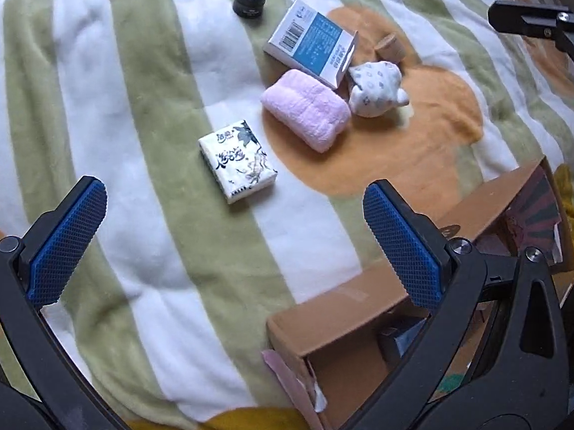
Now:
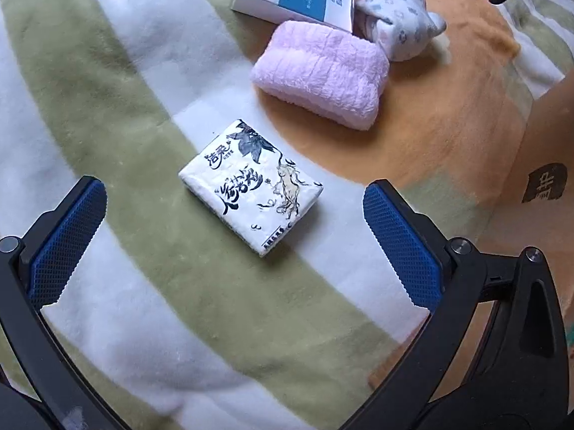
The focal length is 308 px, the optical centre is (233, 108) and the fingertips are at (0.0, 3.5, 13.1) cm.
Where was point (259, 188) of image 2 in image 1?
[241, 160]
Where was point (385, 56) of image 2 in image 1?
[348, 109]
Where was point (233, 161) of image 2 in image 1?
[232, 142]
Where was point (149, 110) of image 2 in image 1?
[192, 98]
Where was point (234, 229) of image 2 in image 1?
[218, 180]
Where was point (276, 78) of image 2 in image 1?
[273, 102]
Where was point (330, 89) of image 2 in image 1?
[302, 118]
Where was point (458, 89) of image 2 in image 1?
[403, 148]
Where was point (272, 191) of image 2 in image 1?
[247, 165]
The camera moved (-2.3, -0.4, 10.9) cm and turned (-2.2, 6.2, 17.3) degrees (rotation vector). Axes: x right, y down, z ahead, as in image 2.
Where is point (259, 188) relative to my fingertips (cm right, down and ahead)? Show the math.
In image 1: (241, 160)
Lens distortion: small
Corrected for the turn = (241, 160) rotated by (2.2, -6.2, -17.3) degrees = (221, 148)
Shift in y = 148 - 188 = -40 px
Pixels from centre = 148 - 108 = 40 px
Depth = (focal length * move down - pixels from centre * move ahead) / shift = (308 * (-0.4) - 40 * 10.9) / (-40) = (-123.2 - 436) / (-40) = -559.2 / (-40) = 14.0 cm
Right of the camera = (x - centre x) * depth / focal length = (259 - 233) * 14.0 / 308 = 1.2 cm
Down from the camera = (y - centre y) * depth / focal length = (188 - 108) * 14.0 / 308 = 3.6 cm
Offset = (right, down, depth) - fingertips = (1.2, 3.6, 14.0) - (0.0, 3.5, 13.1) = (1.2, 0.1, 0.9) cm
Would closing now pinch that exact spot? maybe
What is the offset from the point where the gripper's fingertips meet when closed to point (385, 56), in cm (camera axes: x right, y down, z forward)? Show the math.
In image 1: (348, 109)
Lens distortion: too large to triangulate
Depth ≈ 17.7 cm
Right of the camera ≈ 9.7 cm
Down from the camera ≈ -3.3 cm
Offset = (right, down, depth) - fingertips = (9.7, -3.3, 17.7) - (0.0, 3.5, 13.1) = (9.7, -6.8, 4.6) cm
Would closing now pinch that exact spot? no
